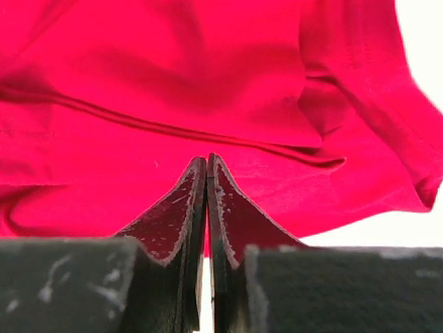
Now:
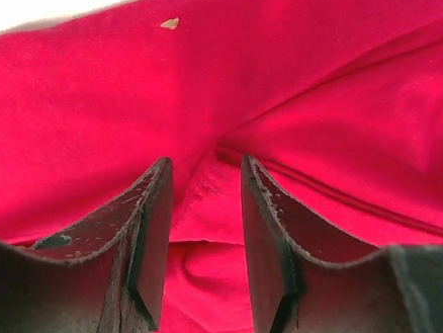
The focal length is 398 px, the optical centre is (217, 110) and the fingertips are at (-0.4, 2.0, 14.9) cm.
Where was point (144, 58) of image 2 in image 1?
out of view
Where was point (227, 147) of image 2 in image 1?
[2, 85]
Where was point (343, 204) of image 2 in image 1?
[125, 126]
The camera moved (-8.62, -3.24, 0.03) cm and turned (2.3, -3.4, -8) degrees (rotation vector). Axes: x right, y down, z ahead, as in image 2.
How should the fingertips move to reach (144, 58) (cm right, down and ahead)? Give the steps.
Match in image 1: out of view, so can't triangulate
Depth ≈ 16.2 cm
Right of the camera = (x − centre x) × depth ÷ focal length = (144 − 217) × 16.2 ÷ 398 = -3.0 cm
Down from the camera = (y − centre y) × depth ÷ focal length = (58 − 110) × 16.2 ÷ 398 = -2.1 cm
Offset = (right, down, depth) − fingertips = (-3.0, -2.1, 16.2) − (-0.4, 2.0, 14.9) = (-2.6, -4.1, 1.3) cm
If I closed now, would that point be between the fingertips? no
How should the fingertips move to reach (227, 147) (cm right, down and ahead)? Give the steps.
Match in image 1: (2, 85)
Lens distortion: small
With the camera's turn undone = (2, 85) rotated by (-2.3, 3.4, 8) degrees = (36, 74)
Shift in x = 36 − 227 = -191 px
Pixels from centre = 36 − 217 = -181 px
Depth = (focal length × move right − pixels from centre × move ahead) ÷ shift = (398 × (-8.62) − (-181) × 0.03) ÷ (-191) = (-3430.76 − (-5.43)) ÷ (-191) = -3425.33 ÷ (-191) = 17.9 cm
Right of the camera = (x − centre x) × depth ÷ focal length = (227 − 217) × 17.9 ÷ 398 = 0.4 cm
Down from the camera = (y − centre y) × depth ÷ focal length = (147 − 110) × 17.9 ÷ 398 = 1.7 cm
Offset = (right, down, depth) − fingertips = (0.4, 1.7, 17.9) − (-0.4, 2.0, 14.9) = (0.8, -0.3, 3.0) cm
If I closed now, would that point be between the fingertips? no
